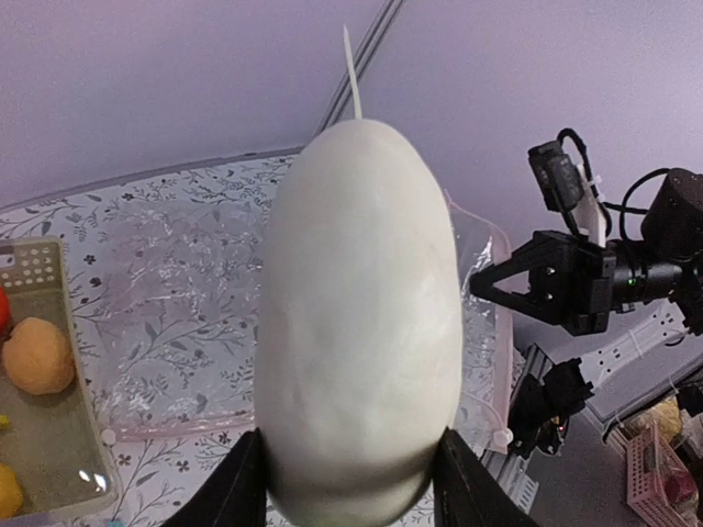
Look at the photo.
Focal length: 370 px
How far does the camera sit from pixel 635,120?
A. 0.73 meters
B. 0.52 meters
C. 0.37 meters
D. 0.26 meters
-> B. 0.52 meters
How far does the camera sit from the peach at 38,355?
A. 0.26 meters
B. 0.17 meters
-> A. 0.26 meters
How far does the camera sit from pixel 178,158?
A. 0.16 meters
B. 0.32 meters
C. 0.65 meters
D. 0.08 meters
-> C. 0.65 meters
How far does the camera sit from pixel 536,429?
A. 0.27 meters
B. 0.57 meters
-> B. 0.57 meters
